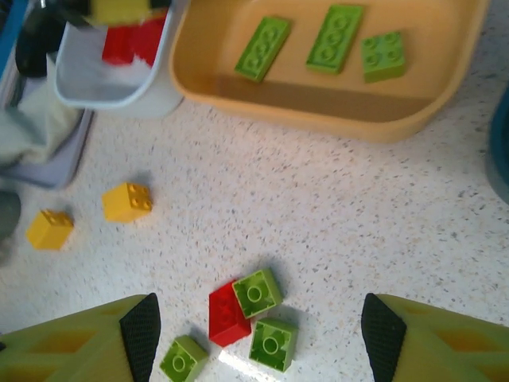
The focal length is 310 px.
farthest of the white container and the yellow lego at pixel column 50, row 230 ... The yellow lego
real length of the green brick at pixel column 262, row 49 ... 7 cm
